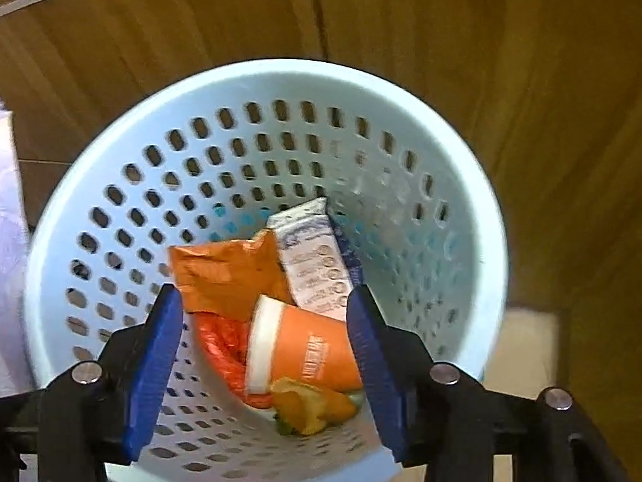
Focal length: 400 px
> The small milk carton at pixel x=315, y=259 — how wide is it in reality? Roughly is fine.
59 mm.
> Please, the length of the small milk carton at pixel x=315, y=259? Roughly is fine.
106 mm.
> Work out how far the small milk carton at pixel x=315, y=259 is from the light blue perforated basket at pixel x=433, y=141. Roughly is fine.
160 mm.
> what is distance of the light blue perforated basket at pixel x=433, y=141 to the camera
Roughly is fine.
208 mm.
> Is the orange peel at pixel x=312, y=406 or is the orange snack bag at pixel x=217, y=278 the farther one from the camera?
The orange snack bag.
> Camera distance of the orange paper cup at pixel x=302, y=350? Roughly is fine.
306 mm.
